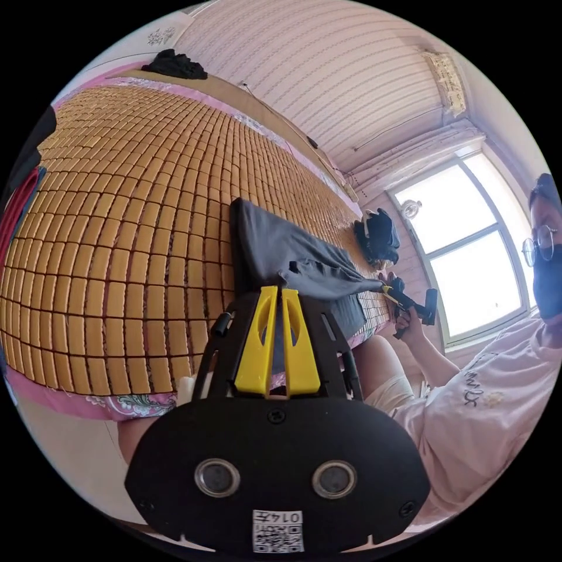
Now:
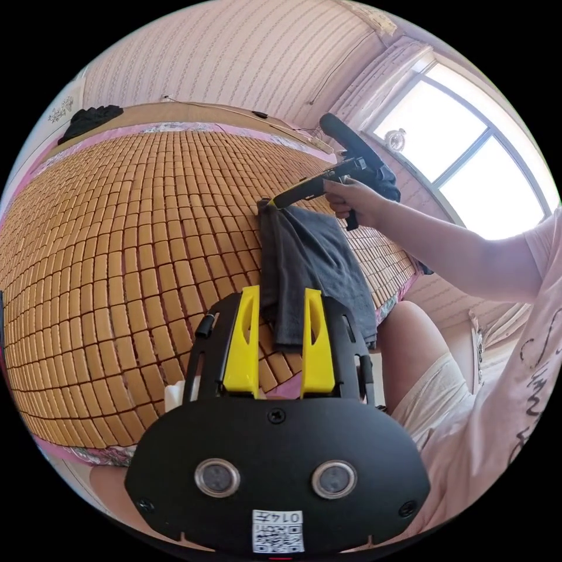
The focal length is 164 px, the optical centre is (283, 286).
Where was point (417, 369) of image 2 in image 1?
[382, 378]
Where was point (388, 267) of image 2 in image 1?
[373, 308]
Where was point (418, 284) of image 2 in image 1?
[389, 331]
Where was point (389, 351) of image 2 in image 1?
[362, 364]
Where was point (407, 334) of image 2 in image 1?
[377, 355]
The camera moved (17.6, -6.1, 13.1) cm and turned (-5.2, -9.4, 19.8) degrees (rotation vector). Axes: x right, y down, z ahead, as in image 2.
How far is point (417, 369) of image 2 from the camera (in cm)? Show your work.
Match in image 1: (382, 378)
Lens distortion: too large to triangulate
Estimated depth ≈ 27.3 cm
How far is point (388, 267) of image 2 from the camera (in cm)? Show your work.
Match in image 1: (373, 308)
Lens distortion: too large to triangulate
Estimated depth ≈ 51.4 cm
